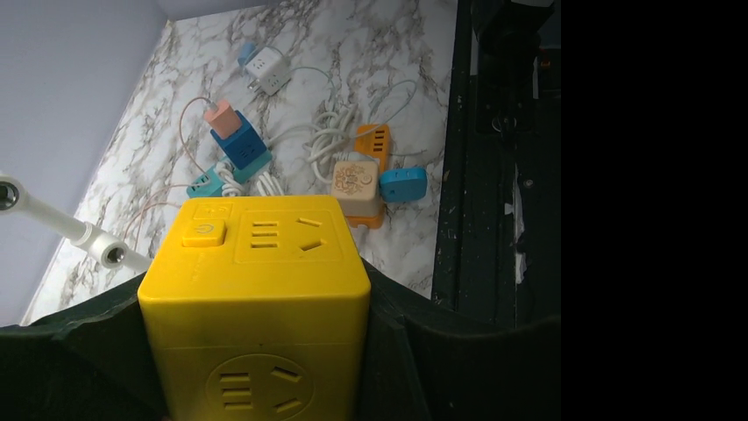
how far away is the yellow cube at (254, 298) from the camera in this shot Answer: 3.3 inches
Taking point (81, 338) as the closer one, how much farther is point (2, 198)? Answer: 9.8 inches
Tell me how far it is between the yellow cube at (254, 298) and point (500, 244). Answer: 17.5 inches
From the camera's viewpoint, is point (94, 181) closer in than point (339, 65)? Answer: No
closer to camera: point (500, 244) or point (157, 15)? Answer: Point (500, 244)
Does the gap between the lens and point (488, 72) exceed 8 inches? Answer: Yes
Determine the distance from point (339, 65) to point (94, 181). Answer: 22.7 inches
